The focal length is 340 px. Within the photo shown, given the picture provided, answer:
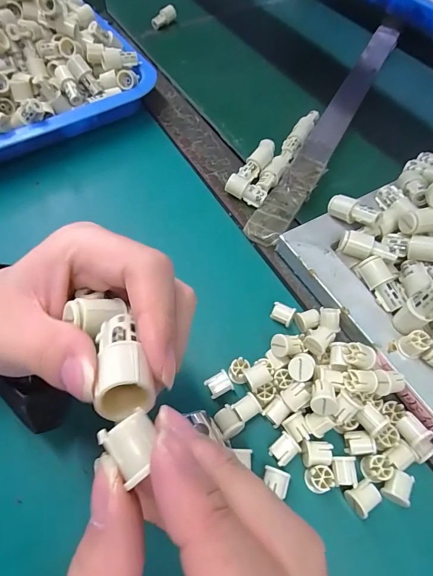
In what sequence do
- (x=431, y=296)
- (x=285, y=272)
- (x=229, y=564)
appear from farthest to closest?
(x=285, y=272), (x=431, y=296), (x=229, y=564)

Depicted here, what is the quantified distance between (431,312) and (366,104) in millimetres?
337

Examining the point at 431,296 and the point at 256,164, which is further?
the point at 256,164

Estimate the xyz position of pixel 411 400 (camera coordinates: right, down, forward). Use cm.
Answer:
(13.1, 7.6, 23.0)

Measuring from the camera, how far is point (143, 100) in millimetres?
392

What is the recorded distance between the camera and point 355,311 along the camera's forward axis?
0.257 meters

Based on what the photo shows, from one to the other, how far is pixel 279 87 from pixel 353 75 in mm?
99

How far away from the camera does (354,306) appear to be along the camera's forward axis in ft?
0.849

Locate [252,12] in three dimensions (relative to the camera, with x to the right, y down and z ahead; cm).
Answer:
(6.4, -49.5, 61.4)

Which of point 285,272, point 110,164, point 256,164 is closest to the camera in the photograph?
point 285,272

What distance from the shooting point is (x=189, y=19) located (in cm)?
56.4

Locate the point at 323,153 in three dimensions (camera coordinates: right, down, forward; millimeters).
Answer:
(115, -144, 367)

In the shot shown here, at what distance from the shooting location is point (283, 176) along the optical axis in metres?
0.348

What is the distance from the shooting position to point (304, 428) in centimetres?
22.6

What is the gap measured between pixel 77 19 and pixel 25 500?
498mm

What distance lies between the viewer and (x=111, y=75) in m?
0.385

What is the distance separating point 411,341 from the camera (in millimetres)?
229

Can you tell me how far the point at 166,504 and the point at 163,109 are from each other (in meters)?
0.431

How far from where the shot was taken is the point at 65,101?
1.234 ft

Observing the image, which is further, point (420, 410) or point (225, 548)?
point (420, 410)

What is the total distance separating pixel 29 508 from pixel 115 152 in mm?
351

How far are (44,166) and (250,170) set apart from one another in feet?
0.756

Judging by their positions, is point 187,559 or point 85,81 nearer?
point 187,559
